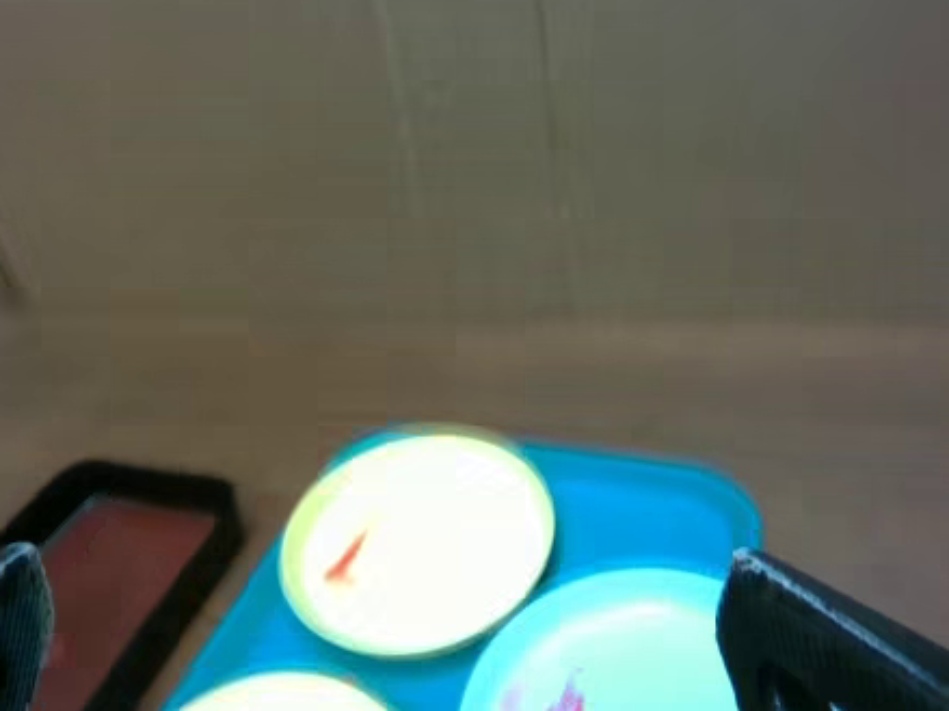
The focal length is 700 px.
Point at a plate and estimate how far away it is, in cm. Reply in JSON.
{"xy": [422, 524], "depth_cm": 49.0}
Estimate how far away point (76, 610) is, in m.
0.501
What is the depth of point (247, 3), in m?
0.648
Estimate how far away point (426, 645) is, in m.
0.407
